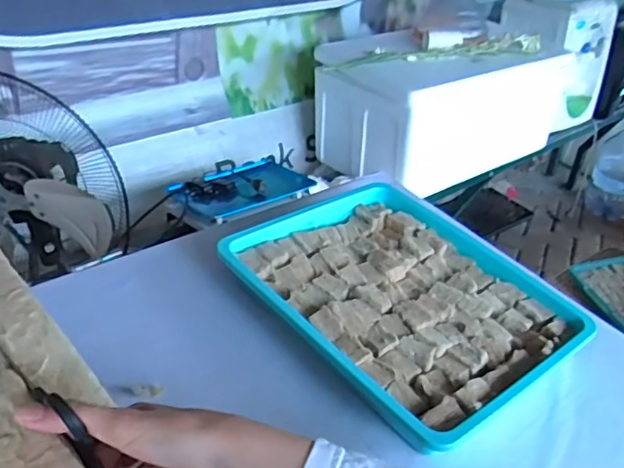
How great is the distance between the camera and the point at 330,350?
523 millimetres

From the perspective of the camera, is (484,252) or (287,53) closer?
(484,252)

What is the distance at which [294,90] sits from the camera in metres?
1.92

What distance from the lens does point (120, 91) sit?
1642 mm

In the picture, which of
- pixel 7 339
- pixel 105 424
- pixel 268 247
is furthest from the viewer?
pixel 268 247

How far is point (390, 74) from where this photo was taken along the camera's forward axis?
1528mm

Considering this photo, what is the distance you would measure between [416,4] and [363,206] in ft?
5.02

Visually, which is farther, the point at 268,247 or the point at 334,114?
the point at 334,114

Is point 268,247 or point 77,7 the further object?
point 77,7

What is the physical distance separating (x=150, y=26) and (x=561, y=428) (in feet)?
4.65

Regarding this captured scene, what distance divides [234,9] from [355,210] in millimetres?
1155

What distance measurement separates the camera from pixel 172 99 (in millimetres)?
1700

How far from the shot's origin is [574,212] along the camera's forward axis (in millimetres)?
2411

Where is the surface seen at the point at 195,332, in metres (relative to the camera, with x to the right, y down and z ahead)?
(-0.113, 0.102, 0.581)

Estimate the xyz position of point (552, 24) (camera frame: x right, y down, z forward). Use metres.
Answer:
(0.774, -0.650, 1.900)

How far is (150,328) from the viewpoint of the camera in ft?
1.92

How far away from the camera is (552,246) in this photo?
2.25 m

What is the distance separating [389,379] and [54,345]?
0.908ft

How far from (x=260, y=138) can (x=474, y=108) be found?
2.796ft

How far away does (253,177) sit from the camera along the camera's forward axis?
5.127ft

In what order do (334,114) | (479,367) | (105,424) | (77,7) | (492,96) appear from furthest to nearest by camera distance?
(492,96)
(334,114)
(77,7)
(479,367)
(105,424)

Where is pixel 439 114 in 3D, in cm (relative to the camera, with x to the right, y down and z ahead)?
(49.9, -44.0, 225.6)

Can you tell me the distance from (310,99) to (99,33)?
640 mm
